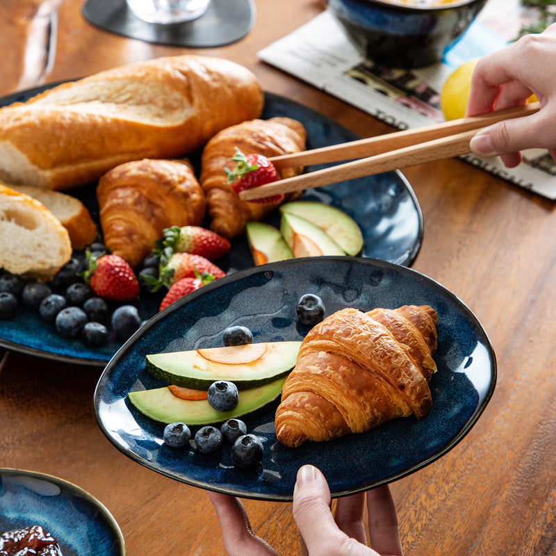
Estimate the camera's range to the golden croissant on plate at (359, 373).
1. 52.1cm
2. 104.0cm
1. 52.1cm
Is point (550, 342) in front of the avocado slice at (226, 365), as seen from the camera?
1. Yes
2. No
2. No
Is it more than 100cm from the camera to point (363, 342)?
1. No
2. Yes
1. No
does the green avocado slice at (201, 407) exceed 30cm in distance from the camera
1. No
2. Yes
2. Yes
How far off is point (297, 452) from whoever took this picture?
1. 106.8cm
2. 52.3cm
2. 52.3cm
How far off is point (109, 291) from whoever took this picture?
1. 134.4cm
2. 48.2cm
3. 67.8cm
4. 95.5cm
3. 67.8cm
